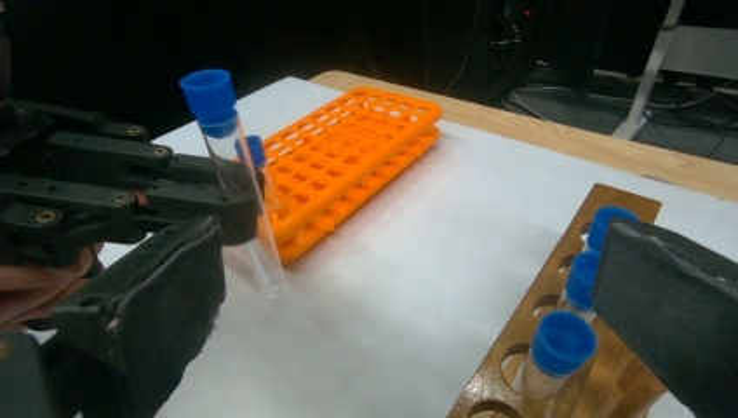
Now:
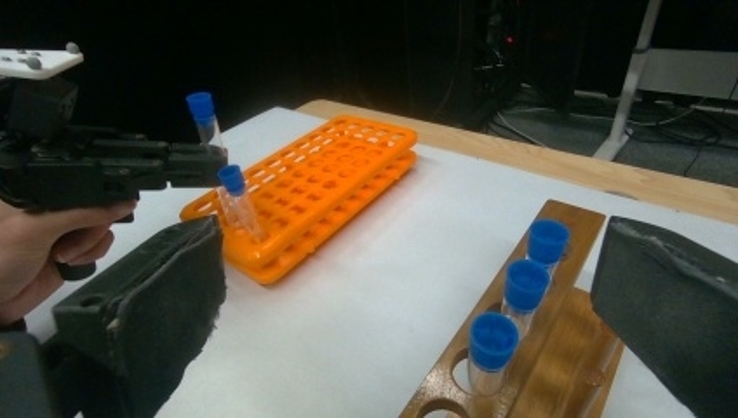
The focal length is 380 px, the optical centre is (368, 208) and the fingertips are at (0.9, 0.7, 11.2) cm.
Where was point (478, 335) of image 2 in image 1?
[548, 337]
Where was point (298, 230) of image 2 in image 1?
[317, 208]
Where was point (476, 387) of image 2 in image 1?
[529, 389]
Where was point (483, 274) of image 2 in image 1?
[513, 259]
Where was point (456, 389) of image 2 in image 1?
[509, 390]
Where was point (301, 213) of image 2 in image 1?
[321, 189]
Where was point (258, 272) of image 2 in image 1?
[276, 249]
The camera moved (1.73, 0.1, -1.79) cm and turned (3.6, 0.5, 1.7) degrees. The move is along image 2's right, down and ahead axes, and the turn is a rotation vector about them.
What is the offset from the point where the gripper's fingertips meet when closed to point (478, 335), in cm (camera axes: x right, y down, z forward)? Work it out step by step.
Same point in image 1: (548, 337)
Lens distortion: small
Corrected for the turn = (548, 337) rotated by (-3.6, -0.5, -1.7) degrees = (552, 358)
Disparity in x = 552 - 478 = 74 px
Pixels from centre = 552 - 368 = 184 px
Depth = (focal length × move right - pixels from centre × move ahead) / disparity = (380 × 1.73 - 184 × (-1.79)) / 74 = (657.4 - (-329.36)) / 74 = 986.76 / 74 = 13.3 cm
Right of the camera = (x - centre x) × depth / focal length = (478 - 368) × 13.3 / 380 = 3.9 cm
Down from the camera = (y - centre y) × depth / focal length = (335 - 208) × 13.3 / 380 = 4.4 cm
Offset = (right, down, depth) - fingertips = (3.9, 4.4, 13.3) - (0.9, 0.7, 11.2) = (3.0, 3.7, 2.1) cm
Would closing now pinch that exact spot? no
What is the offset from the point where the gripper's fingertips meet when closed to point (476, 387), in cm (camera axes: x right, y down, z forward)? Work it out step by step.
Same point in image 1: (529, 389)
Lens distortion: small
Corrected for the turn = (529, 389) rotated by (-3.6, -0.5, -1.7) degrees = (536, 413)
Disparity in x = 536 - 476 = 60 px
Pixels from centre = 536 - 368 = 168 px
Depth = (focal length × move right - pixels from centre × move ahead) / disparity = (380 × 1.73 - 168 × (-1.79)) / 60 = (657.4 - (-300.72)) / 60 = 958.12 / 60 = 16.0 cm
Right of the camera = (x - centre x) × depth / focal length = (476 - 368) × 16.0 / 380 = 4.5 cm
Down from the camera = (y - centre y) × depth / focal length = (387 - 208) × 16.0 / 380 = 7.5 cm
Offset = (right, down, depth) - fingertips = (4.5, 7.5, 16.0) - (0.9, 0.7, 11.2) = (3.6, 6.8, 4.8) cm
Would closing now pinch that exact spot? no
